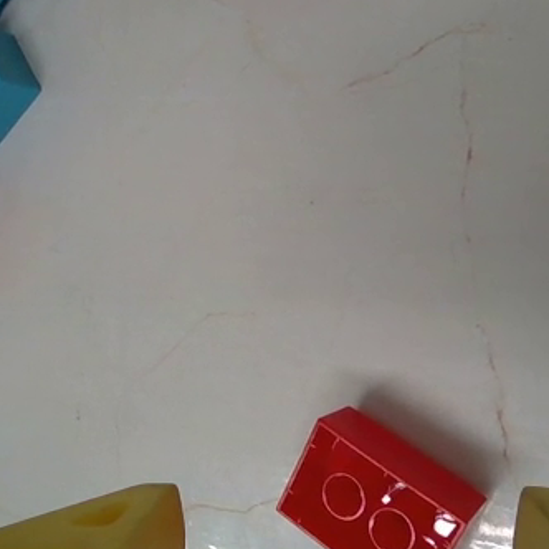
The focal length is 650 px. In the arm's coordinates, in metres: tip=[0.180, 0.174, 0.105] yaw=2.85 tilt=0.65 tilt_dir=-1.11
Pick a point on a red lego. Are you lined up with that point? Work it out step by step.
Red lego: pixel (379, 505)
Spot straight below the gripper: (505, 407)
Error right in the image ≈ -0.028 m
Error up in the image ≈ -0.025 m
Image right, in the arm's axes = (cos(yaw), sin(yaw)) = (cos(2.85), sin(2.85)) = (-0.958, 0.287)
Image up, in the arm's axes = (-sin(yaw), cos(yaw)) = (-0.287, -0.958)
Move = error right × image right + error up × image up = -0.028 × (-0.958, 0.287) + (-0.025) × (-0.287, -0.958) = (0.034, 0.016) m
Goal = tip + move = (0.180, 0.174) + (0.034, 0.016) = (0.214, 0.190) m
Length of the move = √(0.034² + 0.016²) = 0.038 m
Lined up (within 0.02 m)? 0.038 ≥ 0.02, so no
